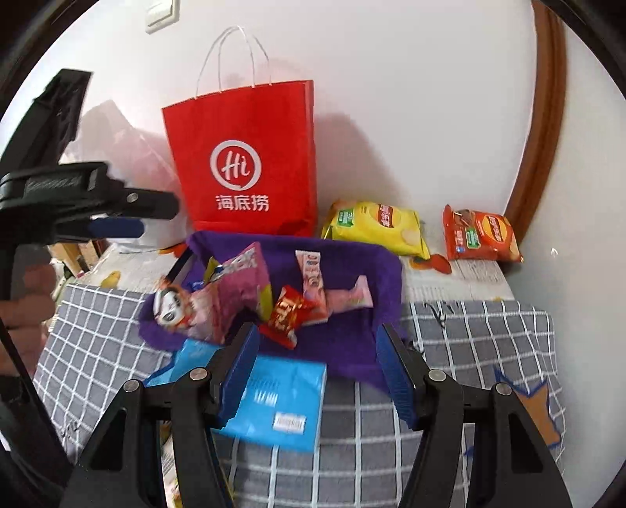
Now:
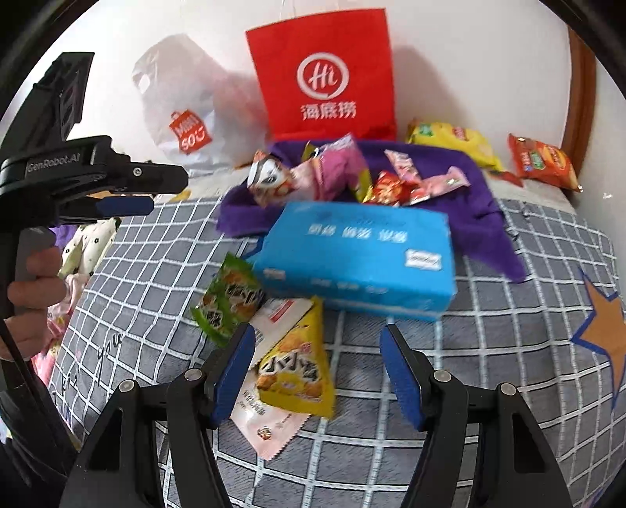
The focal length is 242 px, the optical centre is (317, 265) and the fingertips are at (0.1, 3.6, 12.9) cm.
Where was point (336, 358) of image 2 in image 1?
[233, 471]
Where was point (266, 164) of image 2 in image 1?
[166, 297]
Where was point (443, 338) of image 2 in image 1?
[320, 463]
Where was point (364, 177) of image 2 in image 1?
[265, 294]
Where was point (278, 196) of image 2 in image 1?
[180, 329]
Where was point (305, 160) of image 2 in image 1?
[205, 284]
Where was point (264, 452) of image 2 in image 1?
out of view
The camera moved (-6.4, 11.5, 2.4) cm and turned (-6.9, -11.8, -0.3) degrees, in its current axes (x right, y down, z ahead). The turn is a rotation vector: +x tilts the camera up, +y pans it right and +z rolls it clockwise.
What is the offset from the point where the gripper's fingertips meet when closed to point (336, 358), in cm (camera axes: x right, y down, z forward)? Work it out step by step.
Match in image 1: (233, 471)
Lens distortion: too large to triangulate
Depth by eye ≈ 18.5 cm
Right of the camera ≈ 1.5 cm
Down from the camera ≈ 7.5 cm
Offset = (right, down, depth) - fingertips = (1.5, 7.5, 18.5) - (0.1, 3.6, 12.9) = (1.4, 3.9, 5.6) cm
Would the fingertips close on that exact spot? no
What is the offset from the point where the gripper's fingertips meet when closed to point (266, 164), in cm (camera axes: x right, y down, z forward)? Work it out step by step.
Match in image 1: (166, 297)
Lens distortion: too large to triangulate
Depth by eye ≈ 24.4 cm
Right of the camera ≈ -5.6 cm
Down from the camera ≈ -11.1 cm
Offset = (right, down, depth) - fingertips = (-5.6, -11.1, 24.4) - (0.1, 3.6, 12.9) = (-5.7, -14.7, 11.5) cm
Would the fingertips close on that exact spot? no
